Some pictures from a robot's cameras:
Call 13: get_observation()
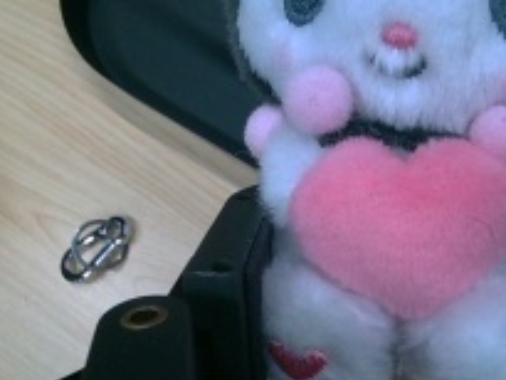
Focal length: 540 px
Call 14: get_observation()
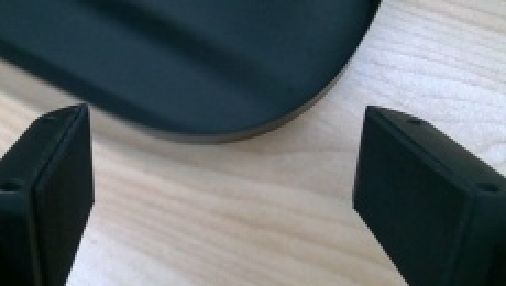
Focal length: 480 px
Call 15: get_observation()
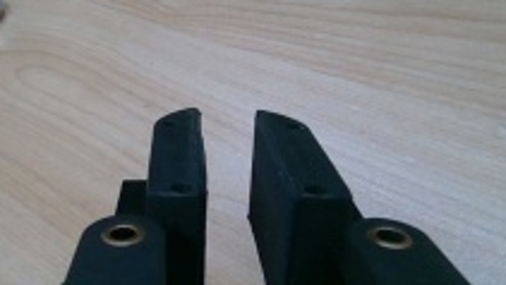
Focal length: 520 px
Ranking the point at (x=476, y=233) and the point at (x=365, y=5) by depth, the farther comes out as the point at (x=365, y=5).
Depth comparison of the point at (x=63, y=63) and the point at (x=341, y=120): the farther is the point at (x=63, y=63).
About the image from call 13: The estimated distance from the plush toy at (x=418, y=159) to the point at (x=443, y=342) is 2.5 cm.
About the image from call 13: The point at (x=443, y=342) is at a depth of 7.0 cm.
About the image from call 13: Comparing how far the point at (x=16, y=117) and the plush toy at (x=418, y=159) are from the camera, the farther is the point at (x=16, y=117).
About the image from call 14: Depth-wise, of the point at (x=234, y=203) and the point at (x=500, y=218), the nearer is the point at (x=500, y=218).
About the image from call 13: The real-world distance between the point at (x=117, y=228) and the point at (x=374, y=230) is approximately 28.1 cm.
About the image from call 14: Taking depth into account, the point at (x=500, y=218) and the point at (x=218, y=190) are 14.4 cm apart.
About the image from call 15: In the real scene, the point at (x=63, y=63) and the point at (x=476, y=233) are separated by 16.2 cm, point to point.
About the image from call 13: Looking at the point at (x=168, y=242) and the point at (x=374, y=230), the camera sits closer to the point at (x=374, y=230).
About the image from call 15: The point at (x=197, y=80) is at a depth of 18.9 cm.
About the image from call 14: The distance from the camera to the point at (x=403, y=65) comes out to 21.8 cm.
